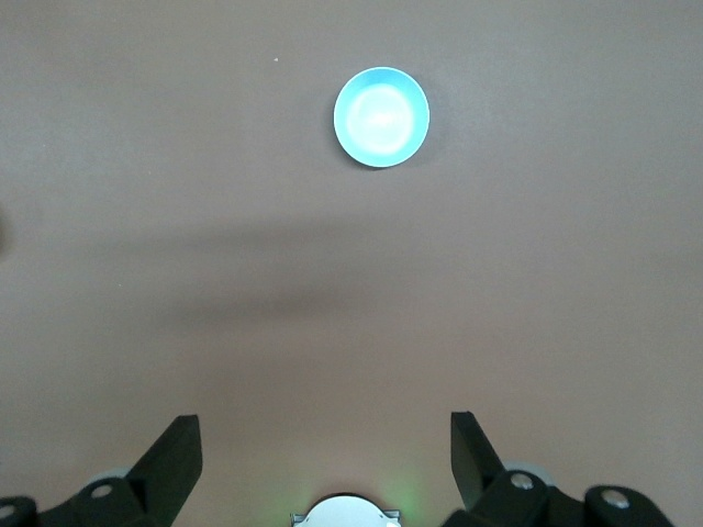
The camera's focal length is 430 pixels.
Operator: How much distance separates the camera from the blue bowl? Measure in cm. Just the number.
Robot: 56.3
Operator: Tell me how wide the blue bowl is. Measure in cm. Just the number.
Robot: 12.3
